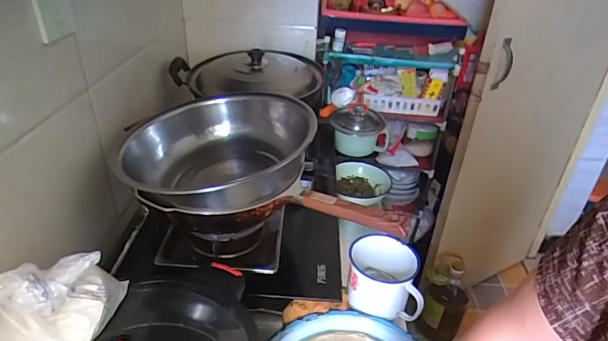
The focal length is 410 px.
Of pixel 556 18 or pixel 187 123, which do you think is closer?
pixel 187 123

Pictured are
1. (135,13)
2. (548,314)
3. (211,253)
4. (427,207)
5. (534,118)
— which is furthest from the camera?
(427,207)

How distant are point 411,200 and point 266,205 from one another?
3.125 feet

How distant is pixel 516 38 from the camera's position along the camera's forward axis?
3.700ft

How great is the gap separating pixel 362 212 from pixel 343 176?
47.1cm

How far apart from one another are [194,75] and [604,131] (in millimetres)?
1536

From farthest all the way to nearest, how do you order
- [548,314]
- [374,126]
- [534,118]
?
1. [534,118]
2. [374,126]
3. [548,314]

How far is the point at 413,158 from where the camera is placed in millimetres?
1413

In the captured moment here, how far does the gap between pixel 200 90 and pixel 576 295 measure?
934 mm

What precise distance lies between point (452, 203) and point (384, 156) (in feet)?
0.98

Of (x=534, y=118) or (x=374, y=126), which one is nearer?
(x=374, y=126)

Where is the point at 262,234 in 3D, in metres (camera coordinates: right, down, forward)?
(-0.084, 0.131, 0.846)

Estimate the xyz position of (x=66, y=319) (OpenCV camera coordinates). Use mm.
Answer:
(-281, 177, 485)

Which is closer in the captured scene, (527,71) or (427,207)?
(527,71)

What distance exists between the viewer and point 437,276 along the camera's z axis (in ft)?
4.80

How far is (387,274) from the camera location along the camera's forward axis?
2.777ft

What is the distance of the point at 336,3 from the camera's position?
1234 millimetres

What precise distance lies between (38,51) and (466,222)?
143.9cm

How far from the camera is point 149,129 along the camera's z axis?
0.77 metres

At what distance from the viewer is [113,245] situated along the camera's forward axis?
896mm

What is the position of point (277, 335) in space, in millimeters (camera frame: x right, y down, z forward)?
(-46, 286, 712)

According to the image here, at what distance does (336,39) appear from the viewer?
46.83 inches

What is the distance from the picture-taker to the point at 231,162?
0.87m
